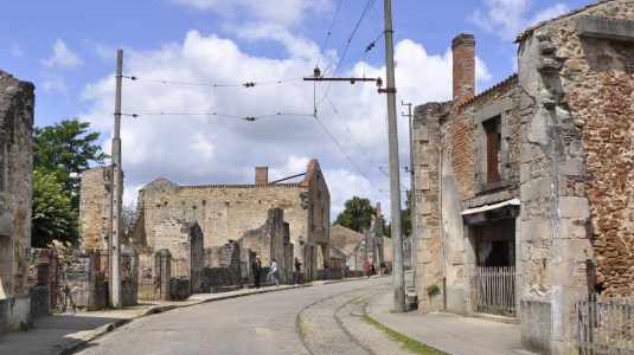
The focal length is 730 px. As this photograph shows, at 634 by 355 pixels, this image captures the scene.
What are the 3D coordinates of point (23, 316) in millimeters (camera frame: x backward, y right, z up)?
(-14883, -5970, -2829)

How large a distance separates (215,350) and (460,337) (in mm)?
4605

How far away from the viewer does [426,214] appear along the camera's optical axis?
20.0 metres

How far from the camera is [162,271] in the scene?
85.6ft

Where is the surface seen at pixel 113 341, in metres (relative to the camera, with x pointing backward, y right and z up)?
(-13.93, -3.88, -3.12)

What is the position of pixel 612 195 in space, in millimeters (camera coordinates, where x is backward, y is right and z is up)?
(-11798, 4756, -296)

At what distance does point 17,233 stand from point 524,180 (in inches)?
394

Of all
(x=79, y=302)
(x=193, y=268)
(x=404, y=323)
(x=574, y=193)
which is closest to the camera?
(x=574, y=193)

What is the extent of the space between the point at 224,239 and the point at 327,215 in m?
10.4

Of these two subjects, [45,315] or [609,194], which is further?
[45,315]

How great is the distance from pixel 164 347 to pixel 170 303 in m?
12.2

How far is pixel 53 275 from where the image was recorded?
19.5m

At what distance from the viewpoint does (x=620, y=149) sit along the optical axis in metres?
11.9

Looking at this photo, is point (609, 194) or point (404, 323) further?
point (404, 323)

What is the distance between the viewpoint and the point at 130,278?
76.5 feet

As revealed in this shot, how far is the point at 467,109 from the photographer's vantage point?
713 inches

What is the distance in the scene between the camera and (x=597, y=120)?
11926 millimetres

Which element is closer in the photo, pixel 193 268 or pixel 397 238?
pixel 397 238

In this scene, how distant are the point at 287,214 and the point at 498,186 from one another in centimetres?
3674

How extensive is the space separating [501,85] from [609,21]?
175 inches

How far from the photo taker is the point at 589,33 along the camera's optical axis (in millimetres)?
11885

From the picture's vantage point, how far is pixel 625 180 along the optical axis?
11.9 metres

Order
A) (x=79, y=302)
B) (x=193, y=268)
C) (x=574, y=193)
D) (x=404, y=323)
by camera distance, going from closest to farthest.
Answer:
(x=574, y=193), (x=404, y=323), (x=79, y=302), (x=193, y=268)
